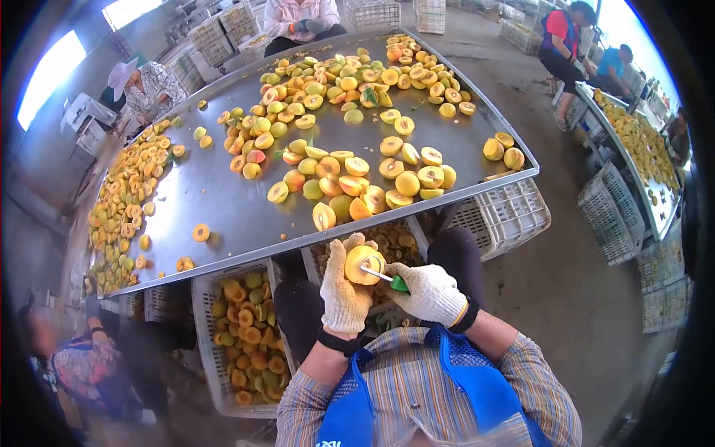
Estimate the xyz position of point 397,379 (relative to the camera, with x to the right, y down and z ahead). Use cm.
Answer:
(6.9, 23.0, 27.0)

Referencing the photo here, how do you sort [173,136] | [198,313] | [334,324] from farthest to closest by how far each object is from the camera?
[173,136], [198,313], [334,324]

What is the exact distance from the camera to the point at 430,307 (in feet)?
1.035

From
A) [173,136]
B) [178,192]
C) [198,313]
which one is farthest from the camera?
[173,136]

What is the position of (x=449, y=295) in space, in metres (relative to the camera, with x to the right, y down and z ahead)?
(0.154, 0.115, 0.320)

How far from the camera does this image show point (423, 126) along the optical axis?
654 mm

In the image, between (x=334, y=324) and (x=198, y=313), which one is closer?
(x=334, y=324)

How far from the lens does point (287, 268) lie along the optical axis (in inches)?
30.86

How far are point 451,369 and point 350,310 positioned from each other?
0.173 m

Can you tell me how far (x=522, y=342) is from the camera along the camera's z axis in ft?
0.865

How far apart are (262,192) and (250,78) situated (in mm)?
788

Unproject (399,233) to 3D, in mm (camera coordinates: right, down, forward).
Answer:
(156, 37, 717)

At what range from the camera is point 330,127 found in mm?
715

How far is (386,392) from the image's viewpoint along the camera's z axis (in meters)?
0.249

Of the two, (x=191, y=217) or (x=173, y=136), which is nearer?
(x=191, y=217)

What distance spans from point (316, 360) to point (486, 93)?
1.793 metres

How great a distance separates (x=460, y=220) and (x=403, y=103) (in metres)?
0.552

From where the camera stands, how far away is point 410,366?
289 mm

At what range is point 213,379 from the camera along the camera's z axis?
20.84 inches

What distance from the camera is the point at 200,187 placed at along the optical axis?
684mm

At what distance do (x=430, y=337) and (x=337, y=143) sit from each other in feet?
1.895

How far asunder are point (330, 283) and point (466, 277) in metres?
0.303
